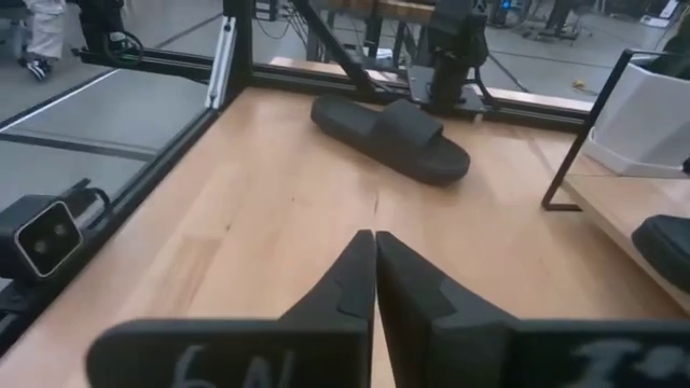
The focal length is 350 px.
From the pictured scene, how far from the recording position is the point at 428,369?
0.206 ft

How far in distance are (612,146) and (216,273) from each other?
0.571 m

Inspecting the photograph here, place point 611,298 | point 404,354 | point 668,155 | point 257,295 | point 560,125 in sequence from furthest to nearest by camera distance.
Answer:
point 560,125 > point 668,155 > point 611,298 > point 257,295 > point 404,354

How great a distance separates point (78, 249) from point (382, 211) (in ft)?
0.890

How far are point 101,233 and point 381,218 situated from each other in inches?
10.11

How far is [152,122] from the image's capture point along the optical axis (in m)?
2.150

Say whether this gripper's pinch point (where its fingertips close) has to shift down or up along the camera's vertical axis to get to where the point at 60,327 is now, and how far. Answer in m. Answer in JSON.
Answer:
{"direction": "down", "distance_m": 0.074}

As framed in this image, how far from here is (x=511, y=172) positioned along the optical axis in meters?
0.481

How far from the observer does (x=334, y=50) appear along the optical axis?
1.905 feet

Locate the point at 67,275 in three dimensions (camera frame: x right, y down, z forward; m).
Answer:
(-0.211, 0.063, 0.261)

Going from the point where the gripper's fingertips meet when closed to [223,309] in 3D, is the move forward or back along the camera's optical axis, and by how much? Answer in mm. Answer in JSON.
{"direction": "forward", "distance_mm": 150}

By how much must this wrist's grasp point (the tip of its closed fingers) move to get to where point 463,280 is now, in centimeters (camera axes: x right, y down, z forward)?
(9.4, 6.1, 20.2)

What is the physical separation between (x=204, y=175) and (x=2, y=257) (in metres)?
0.191

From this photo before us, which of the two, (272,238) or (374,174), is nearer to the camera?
(272,238)

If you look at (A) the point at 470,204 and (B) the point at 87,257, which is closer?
(B) the point at 87,257

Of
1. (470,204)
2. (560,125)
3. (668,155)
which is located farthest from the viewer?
(560,125)

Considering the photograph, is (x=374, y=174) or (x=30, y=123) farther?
(x=30, y=123)

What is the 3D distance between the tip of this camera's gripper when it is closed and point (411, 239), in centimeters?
24.6

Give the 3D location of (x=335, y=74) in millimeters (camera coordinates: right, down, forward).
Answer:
(-19, -214, 640)

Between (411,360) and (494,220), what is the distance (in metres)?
0.351

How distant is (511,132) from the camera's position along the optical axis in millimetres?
591

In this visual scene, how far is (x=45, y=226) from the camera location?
9.50 inches

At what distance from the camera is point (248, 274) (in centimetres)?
28.9

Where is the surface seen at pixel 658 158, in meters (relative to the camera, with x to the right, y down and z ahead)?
(0.439, -0.046, 0.486)

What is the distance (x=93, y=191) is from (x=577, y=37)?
5.571 metres

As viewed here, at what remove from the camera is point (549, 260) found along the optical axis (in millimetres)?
346

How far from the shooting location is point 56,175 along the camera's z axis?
1.668m
